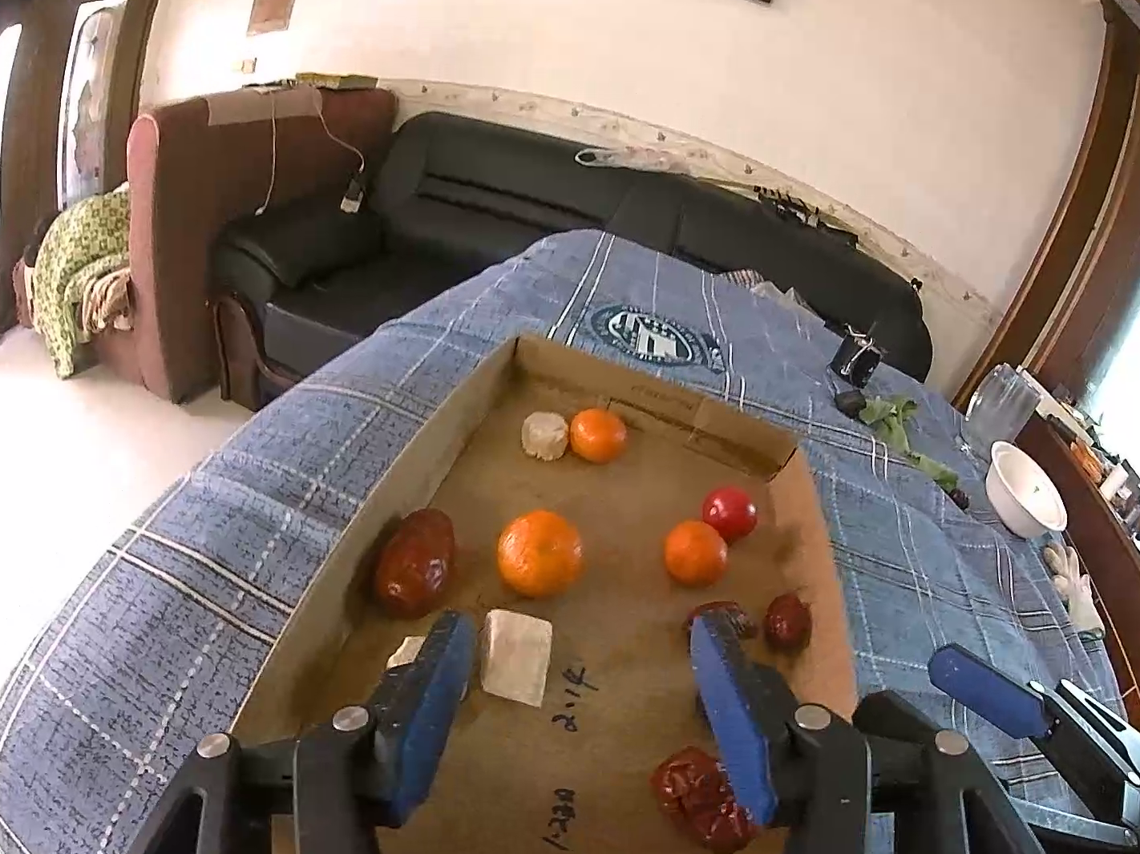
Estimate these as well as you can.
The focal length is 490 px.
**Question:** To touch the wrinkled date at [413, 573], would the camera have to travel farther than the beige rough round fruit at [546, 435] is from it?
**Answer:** no

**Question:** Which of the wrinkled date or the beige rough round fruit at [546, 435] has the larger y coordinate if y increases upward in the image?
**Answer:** the beige rough round fruit

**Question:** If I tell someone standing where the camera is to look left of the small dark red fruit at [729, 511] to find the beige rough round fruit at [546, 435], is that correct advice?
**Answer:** yes

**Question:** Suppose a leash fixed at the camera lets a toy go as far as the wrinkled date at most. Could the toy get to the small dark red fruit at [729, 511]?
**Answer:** no

